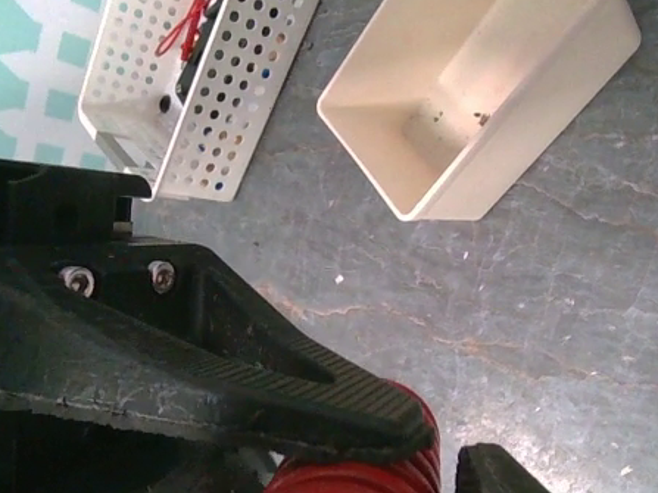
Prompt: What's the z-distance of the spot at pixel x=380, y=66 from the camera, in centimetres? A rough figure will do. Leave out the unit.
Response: 35

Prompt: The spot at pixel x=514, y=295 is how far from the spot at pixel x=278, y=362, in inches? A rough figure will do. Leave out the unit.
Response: 10

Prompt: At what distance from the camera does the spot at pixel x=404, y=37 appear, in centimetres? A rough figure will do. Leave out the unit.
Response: 35

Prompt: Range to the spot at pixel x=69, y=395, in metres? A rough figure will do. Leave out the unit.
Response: 0.09

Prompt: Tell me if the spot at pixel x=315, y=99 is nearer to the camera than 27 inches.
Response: Yes

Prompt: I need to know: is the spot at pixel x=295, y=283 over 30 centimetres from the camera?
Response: Yes

